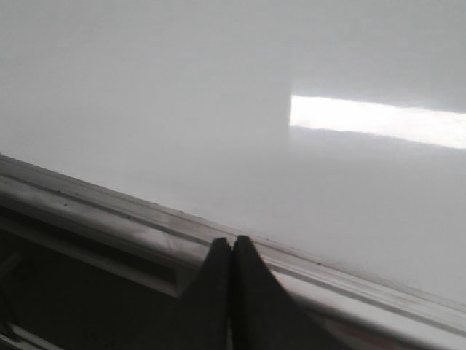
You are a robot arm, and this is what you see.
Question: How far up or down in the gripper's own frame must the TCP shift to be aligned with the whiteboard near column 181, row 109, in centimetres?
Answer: up by 3.3

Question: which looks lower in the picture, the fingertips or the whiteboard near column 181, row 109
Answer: the fingertips

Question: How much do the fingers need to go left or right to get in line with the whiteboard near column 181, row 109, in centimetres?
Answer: left by 2.8

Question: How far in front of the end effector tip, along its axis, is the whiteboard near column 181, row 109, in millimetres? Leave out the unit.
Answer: 90

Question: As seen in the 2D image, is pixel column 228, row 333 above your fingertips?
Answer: no

